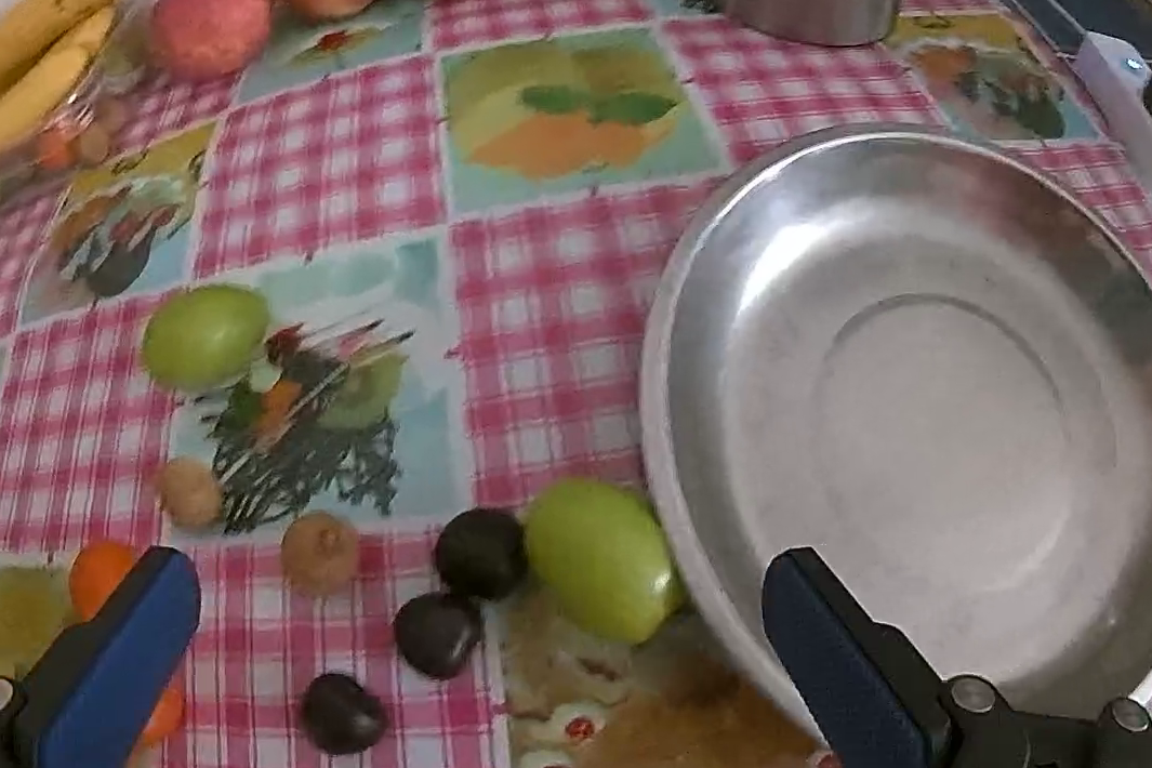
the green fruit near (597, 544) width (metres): 0.034
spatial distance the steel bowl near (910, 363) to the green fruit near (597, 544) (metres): 0.138
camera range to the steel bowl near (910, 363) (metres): 0.203
